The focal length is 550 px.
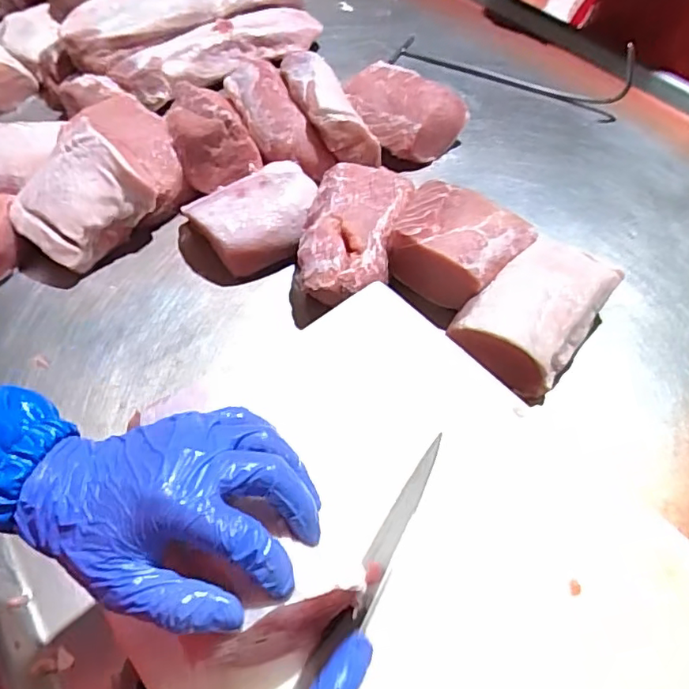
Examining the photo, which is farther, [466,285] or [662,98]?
[662,98]

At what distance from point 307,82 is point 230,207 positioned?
207 millimetres

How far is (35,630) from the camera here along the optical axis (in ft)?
1.457

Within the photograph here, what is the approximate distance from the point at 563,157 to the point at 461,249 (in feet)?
1.045

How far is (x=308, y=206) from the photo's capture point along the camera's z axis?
0.657 meters

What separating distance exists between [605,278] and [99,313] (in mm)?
559

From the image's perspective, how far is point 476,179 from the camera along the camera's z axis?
2.496 feet

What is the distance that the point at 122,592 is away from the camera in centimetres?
25.8

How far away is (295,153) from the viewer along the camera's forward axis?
2.271 ft

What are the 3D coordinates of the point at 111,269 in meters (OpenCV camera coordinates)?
(-0.283, -0.092, 0.675)

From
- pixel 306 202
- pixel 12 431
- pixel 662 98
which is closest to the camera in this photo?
pixel 12 431

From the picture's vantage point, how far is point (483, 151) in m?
0.800

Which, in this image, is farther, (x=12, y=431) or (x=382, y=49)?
(x=382, y=49)

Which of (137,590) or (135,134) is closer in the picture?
(137,590)

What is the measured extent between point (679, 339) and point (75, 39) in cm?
87.6

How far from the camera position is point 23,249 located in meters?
0.653

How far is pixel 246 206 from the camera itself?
2.089ft

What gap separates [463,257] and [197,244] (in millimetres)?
343

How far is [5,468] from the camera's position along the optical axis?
0.910 feet

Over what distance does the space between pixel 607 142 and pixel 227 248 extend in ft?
1.891

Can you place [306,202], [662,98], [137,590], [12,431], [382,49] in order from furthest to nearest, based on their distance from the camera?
1. [382,49]
2. [662,98]
3. [306,202]
4. [12,431]
5. [137,590]

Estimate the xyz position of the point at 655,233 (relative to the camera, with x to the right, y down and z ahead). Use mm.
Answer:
(391, -140, 698)

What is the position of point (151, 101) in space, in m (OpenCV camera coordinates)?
(-0.284, -0.358, 0.816)
